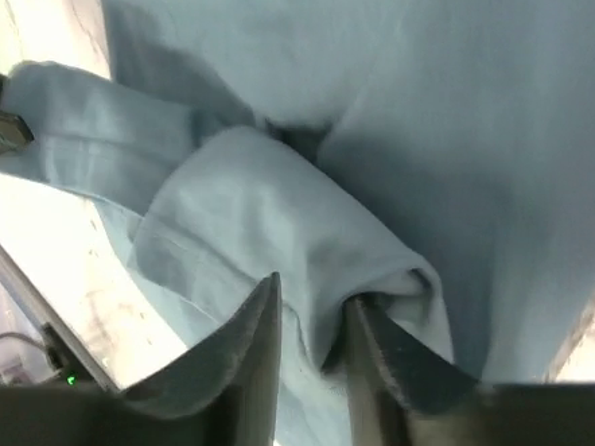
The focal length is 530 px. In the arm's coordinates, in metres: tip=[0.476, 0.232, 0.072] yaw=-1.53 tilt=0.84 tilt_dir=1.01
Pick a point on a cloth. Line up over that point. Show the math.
Cloth: pixel (498, 66)
Spot straight below the gripper: (311, 290)
Error right in the image ≈ 0.023 m
Error up in the image ≈ 0.058 m
Image right, in the arm's axes = (cos(yaw), sin(yaw)) = (cos(-1.53), sin(-1.53)) = (0.041, -0.999)
Image up, in the arm's axes = (-sin(yaw), cos(yaw)) = (0.999, 0.041)
Move = error right × image right + error up × image up = 0.023 × (0.041, -0.999) + 0.058 × (0.999, 0.041) = (0.059, -0.021) m
New position = tip + move = (0.476, 0.232) + (0.059, -0.021) = (0.535, 0.211) m
Distance to move = √(0.059² + (-0.021)²) = 0.063 m
Lined up before the move (within 0.02 m)? 0.063 ≥ 0.02, so no
